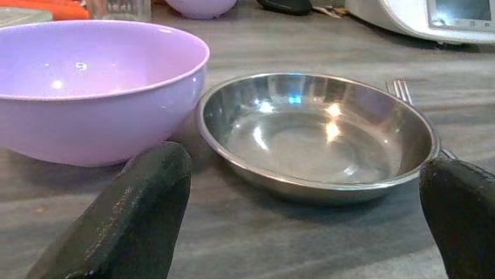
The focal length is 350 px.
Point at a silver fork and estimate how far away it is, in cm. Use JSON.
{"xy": [399, 85], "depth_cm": 38.6}
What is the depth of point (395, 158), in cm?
24.3
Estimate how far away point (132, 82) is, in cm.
26.1
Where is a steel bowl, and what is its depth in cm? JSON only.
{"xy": [322, 139], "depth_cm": 26.2}
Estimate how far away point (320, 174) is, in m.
0.229
